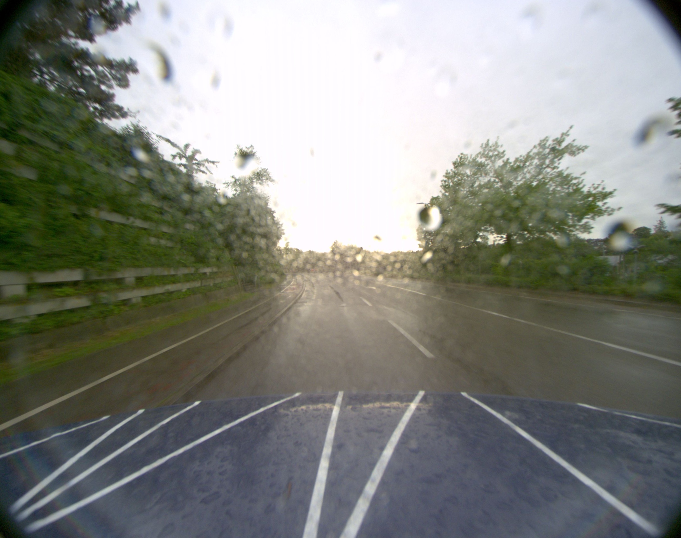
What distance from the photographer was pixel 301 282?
2751 centimetres

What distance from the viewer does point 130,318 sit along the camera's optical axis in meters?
6.40

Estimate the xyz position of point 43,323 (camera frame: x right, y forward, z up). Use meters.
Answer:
(-5.75, 4.61, -1.00)

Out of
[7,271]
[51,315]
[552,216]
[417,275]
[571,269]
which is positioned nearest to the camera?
[7,271]

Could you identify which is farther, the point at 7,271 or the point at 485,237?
the point at 485,237

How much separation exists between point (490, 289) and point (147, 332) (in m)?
15.2

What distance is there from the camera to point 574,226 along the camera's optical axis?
1260 cm

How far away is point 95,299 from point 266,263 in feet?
73.7

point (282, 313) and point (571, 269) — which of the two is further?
point (571, 269)

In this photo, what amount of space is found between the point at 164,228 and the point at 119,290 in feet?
12.6

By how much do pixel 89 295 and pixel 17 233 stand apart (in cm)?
189

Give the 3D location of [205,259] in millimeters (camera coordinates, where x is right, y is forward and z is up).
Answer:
(-6607, 11572, 593)

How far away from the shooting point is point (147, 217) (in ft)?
27.1

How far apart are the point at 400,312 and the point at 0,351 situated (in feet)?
29.0

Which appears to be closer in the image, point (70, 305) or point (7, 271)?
point (7, 271)

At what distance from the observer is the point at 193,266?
1050cm

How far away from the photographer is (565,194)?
1470 cm

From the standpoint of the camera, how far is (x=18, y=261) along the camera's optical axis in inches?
177

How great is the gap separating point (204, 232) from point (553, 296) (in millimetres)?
17348

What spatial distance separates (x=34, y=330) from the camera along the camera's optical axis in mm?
4407

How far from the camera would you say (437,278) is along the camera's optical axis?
20.8m

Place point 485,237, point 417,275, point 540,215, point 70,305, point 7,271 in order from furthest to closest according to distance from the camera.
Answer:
point 417,275 → point 485,237 → point 540,215 → point 70,305 → point 7,271

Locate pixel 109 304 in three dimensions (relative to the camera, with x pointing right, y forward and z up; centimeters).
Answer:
(-579, 595, -81)
